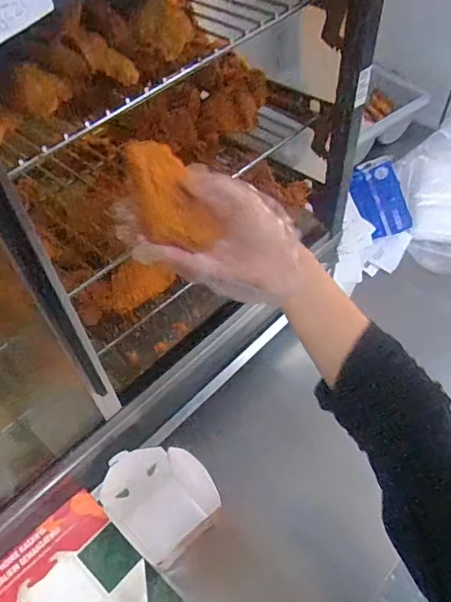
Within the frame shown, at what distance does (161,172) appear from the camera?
0.410 metres

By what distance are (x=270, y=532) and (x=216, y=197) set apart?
1.639 ft

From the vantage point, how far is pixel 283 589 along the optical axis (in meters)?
0.653

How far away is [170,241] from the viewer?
0.426 m

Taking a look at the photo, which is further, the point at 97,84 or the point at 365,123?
the point at 365,123

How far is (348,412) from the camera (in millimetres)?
439

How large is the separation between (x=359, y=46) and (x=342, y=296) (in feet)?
0.896

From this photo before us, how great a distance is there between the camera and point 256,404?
720 millimetres

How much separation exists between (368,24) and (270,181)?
0.662 feet

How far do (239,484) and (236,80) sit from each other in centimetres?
53.3

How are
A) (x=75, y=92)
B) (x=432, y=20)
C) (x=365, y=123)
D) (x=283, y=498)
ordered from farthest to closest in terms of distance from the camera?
1. (x=365, y=123)
2. (x=432, y=20)
3. (x=283, y=498)
4. (x=75, y=92)

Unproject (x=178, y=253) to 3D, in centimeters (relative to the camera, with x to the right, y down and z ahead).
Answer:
(-4.1, -4.1, 43.4)

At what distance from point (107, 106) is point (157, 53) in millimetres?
69

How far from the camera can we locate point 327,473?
0.691 metres

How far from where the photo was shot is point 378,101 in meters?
1.053

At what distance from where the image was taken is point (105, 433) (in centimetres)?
57.0

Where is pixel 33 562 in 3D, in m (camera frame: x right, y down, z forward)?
(-0.212, 0.287, 0.517)

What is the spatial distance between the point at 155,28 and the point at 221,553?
2.067 feet

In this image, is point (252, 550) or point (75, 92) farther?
point (252, 550)

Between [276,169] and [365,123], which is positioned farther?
[365,123]

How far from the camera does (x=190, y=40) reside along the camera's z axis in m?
0.440

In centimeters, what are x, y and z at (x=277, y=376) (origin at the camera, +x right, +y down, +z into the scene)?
(7.8, 11.3, 71.7)

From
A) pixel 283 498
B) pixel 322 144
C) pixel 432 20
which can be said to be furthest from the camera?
pixel 432 20
